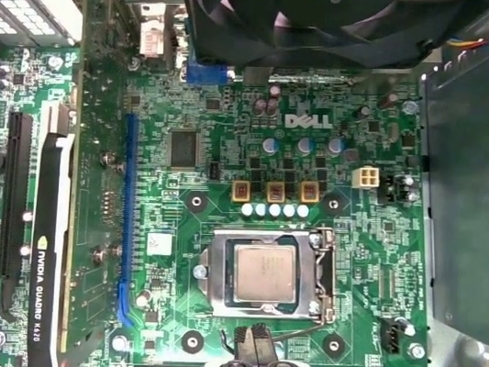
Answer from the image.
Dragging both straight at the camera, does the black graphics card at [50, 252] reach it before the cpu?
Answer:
Yes.
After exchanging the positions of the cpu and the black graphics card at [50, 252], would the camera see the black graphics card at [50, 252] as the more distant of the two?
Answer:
Yes.
